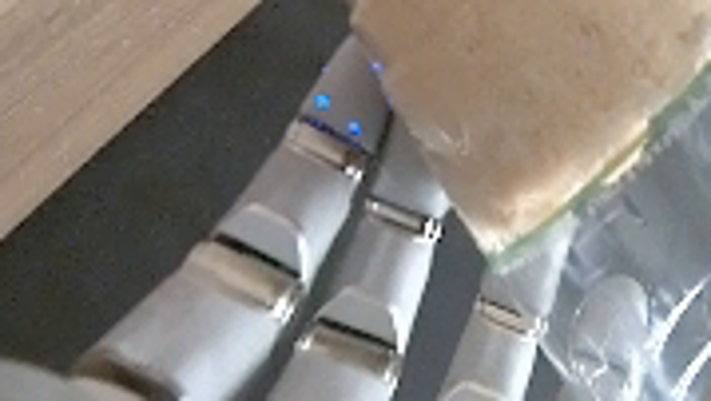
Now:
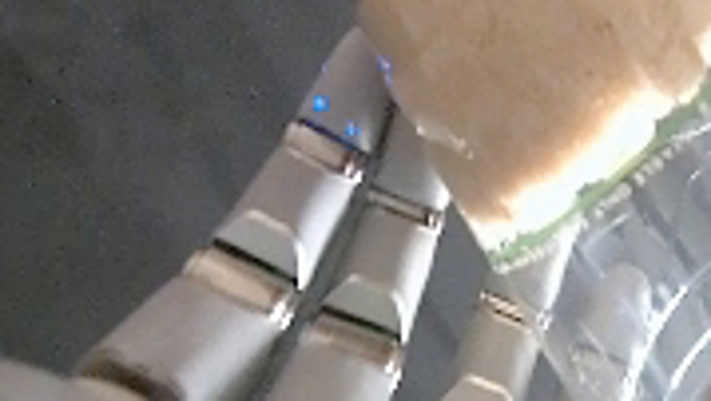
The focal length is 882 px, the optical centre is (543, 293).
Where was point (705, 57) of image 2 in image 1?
moved
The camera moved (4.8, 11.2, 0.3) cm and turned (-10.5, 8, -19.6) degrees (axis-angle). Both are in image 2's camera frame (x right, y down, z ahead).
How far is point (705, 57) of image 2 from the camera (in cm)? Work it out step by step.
Same point in image 1: it moved, so can't triangulate
Estimated depth ≈ 11.1 cm
